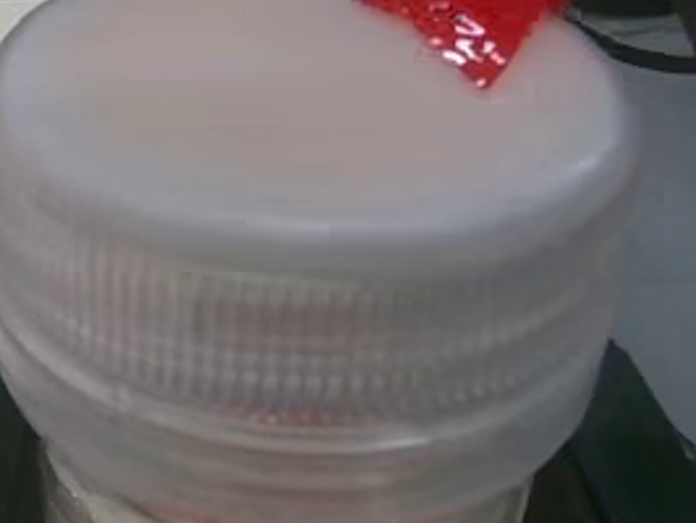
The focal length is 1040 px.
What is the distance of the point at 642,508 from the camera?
6.4cm

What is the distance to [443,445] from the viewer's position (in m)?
0.06

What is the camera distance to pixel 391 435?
5.4cm

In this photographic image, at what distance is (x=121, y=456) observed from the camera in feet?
0.18

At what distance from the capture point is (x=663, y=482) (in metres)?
0.07

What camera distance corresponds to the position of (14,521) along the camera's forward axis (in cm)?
5.9

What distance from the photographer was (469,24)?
0.206 ft

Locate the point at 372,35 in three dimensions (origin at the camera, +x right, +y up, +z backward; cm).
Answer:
(0.1, 1.3, -6.2)

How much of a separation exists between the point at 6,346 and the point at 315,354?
0.063 feet

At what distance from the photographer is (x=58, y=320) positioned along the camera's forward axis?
5.3 centimetres

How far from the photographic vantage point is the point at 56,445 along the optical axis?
0.06m

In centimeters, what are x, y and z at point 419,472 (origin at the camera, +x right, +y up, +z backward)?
(0.4, -1.1, -5.6)

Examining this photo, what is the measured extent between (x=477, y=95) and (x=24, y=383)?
0.03 metres

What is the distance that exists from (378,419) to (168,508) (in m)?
0.01

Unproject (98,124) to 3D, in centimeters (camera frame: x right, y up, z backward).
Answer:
(-1.3, 0.7, -5.4)

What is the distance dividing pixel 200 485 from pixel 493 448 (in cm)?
1.6
